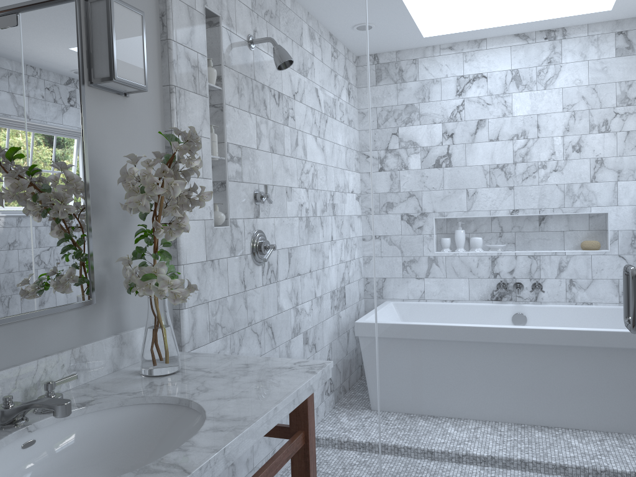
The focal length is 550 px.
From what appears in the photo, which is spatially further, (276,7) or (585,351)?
(276,7)

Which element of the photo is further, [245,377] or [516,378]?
[516,378]

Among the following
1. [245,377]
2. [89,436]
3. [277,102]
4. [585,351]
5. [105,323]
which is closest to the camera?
[89,436]

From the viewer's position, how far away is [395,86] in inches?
261

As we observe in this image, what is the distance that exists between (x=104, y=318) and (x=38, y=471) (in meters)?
0.51

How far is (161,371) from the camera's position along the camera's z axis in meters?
1.62

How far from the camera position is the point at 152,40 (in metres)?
1.94

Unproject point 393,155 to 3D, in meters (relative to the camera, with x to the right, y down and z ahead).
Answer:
(0.87, -0.96, 6.36)

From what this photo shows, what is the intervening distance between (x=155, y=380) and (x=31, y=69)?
2.96ft

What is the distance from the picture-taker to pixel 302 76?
6105 millimetres

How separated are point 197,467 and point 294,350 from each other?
3873 millimetres

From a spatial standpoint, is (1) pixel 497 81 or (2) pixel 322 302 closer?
(2) pixel 322 302

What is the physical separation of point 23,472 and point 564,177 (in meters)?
5.51

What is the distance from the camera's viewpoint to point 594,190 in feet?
17.9

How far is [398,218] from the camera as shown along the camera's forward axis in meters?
6.08

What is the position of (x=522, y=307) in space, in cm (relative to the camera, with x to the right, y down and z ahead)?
(194, 66, 523)

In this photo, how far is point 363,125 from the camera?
261 inches

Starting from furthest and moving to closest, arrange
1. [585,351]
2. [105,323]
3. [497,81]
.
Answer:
[497,81] → [585,351] → [105,323]

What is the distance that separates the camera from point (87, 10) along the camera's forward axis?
5.37 ft

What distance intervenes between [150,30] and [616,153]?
5079 mm

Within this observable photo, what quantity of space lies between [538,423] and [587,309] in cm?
134

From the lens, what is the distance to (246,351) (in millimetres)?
4604

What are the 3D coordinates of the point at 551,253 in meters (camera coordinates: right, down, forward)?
(2.28, 0.15, 5.37)
